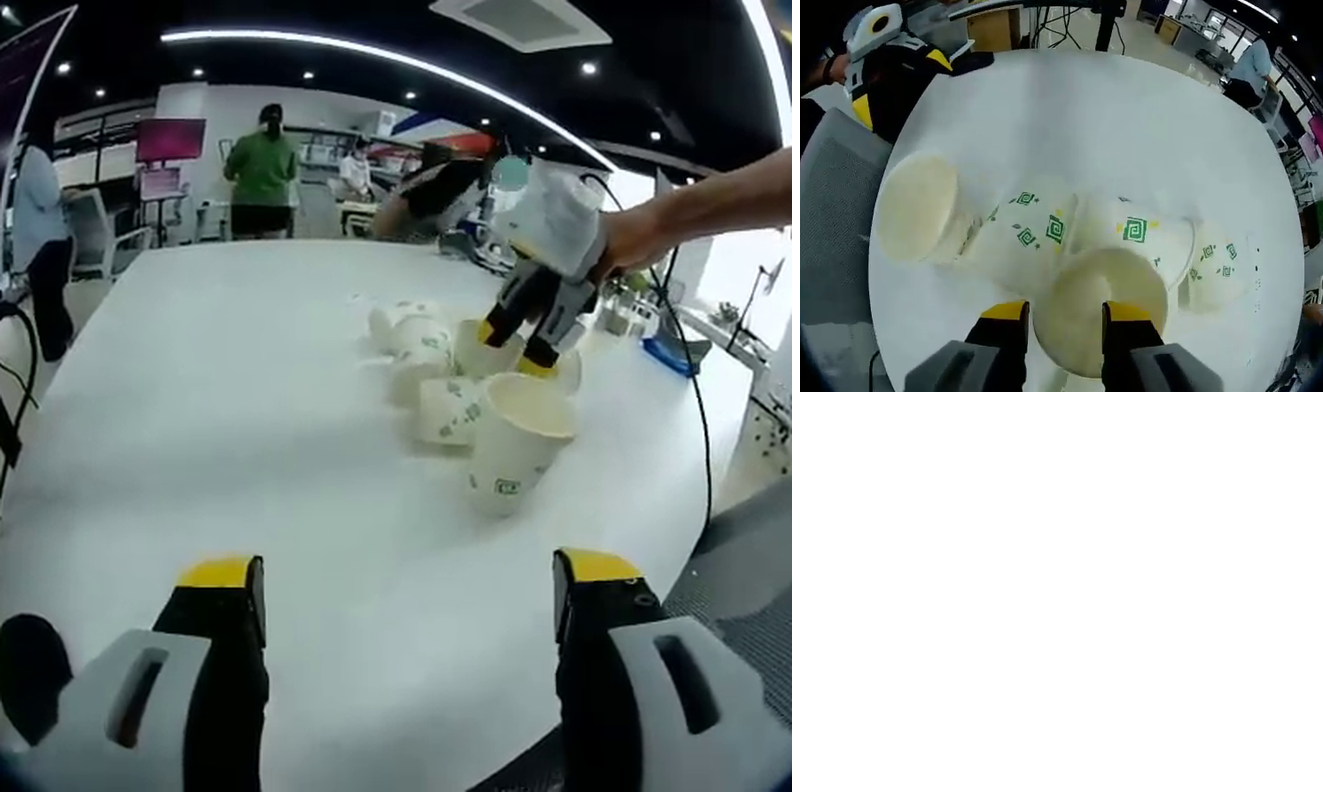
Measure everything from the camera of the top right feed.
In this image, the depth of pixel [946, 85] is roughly 10.4 inches.
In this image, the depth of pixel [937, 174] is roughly 3.7 inches.
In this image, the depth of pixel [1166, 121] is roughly 9.5 inches.
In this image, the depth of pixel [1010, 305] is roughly 3.7 inches.
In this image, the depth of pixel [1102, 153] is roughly 8.1 inches.
